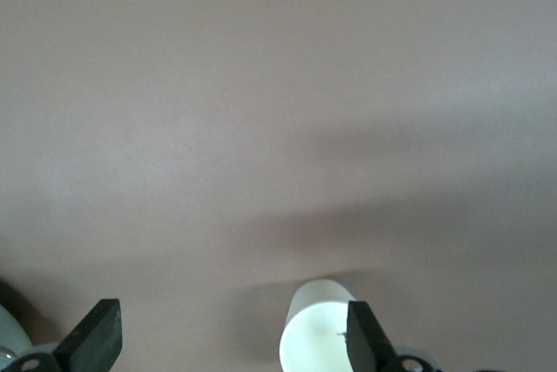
Could you tell me the side and height adjustment to line the gripper up with the cup at [314, 351]? (Unit: cm)
Answer: 5.2 centimeters right, then 7.6 centimeters down
